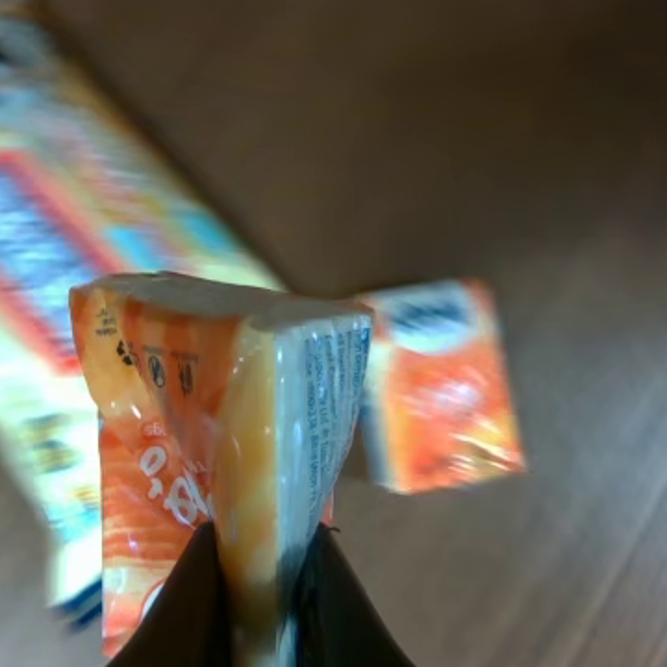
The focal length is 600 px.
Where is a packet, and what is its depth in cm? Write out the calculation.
Pixel: (438, 415)
Opposite edges: (412, 287), (450, 485)
Span in the image = sqrt((450 - 412)^2 + (485 - 287)^2) = 202 px
Actual span ≈ 7.6 cm
Distance = focal length * actual span / span in the image = 600 * 7.6 / 202 = 22.6 cm
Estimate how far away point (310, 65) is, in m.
0.258
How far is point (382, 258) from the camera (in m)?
0.252
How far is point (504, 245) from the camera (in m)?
0.255
